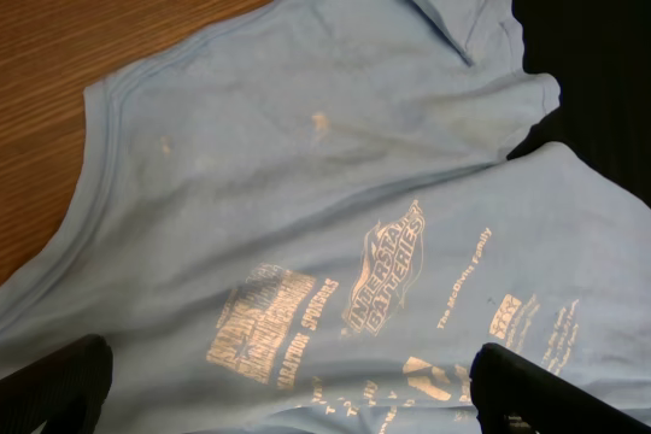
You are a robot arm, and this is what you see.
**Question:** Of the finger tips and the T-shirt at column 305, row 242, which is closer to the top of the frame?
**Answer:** the T-shirt at column 305, row 242

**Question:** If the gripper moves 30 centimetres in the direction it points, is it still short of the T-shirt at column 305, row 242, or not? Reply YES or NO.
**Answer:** NO

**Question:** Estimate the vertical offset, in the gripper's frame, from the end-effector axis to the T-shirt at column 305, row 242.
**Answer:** down: 7.9 centimetres

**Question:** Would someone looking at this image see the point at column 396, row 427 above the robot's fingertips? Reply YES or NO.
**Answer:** NO

